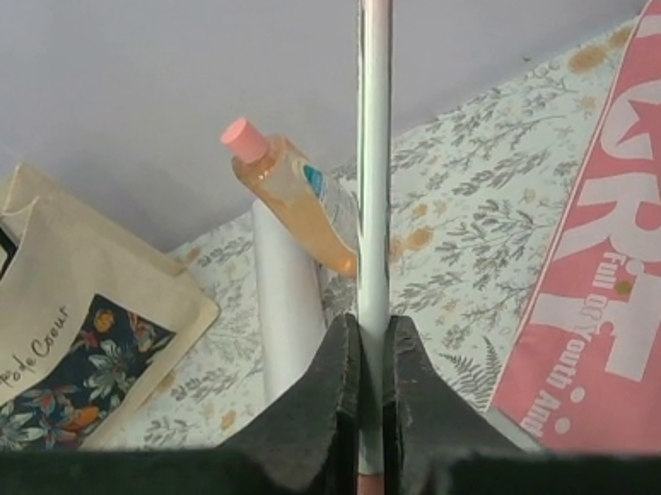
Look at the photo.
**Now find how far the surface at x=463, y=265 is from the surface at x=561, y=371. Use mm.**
approx. 168 millimeters

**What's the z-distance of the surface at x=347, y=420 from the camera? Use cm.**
approx. 9.0 centimeters

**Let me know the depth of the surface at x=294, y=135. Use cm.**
approx. 83.4 centimeters

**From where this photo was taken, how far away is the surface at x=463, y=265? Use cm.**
approx. 62.3 centimeters

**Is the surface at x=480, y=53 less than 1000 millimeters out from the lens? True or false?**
true

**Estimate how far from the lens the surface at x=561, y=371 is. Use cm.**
approx. 47.8 centimeters

